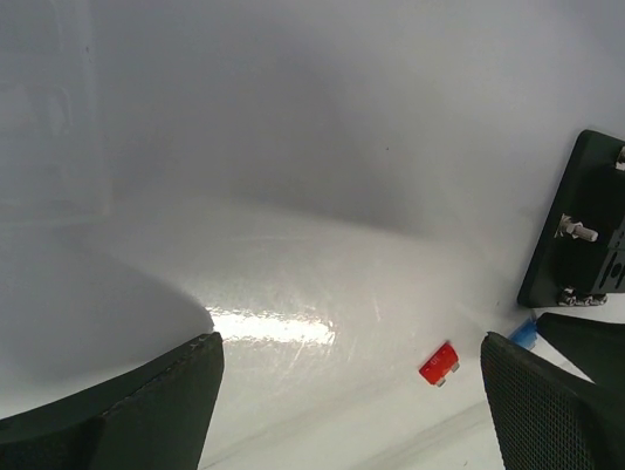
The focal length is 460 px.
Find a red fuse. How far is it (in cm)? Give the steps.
Position in the image: (443, 363)
Endpoints: (426, 380), (455, 351)
Span in pixels = √((455 − 426)² + (380 − 351)²) = 41 px
True span ≈ 1.9 cm
Distance = focal length × true span ÷ span in pixels = 460 × 1.9 ÷ 41 = 21.3 cm
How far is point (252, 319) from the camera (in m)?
0.159
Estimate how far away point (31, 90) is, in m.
0.106
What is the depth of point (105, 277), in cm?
13.1
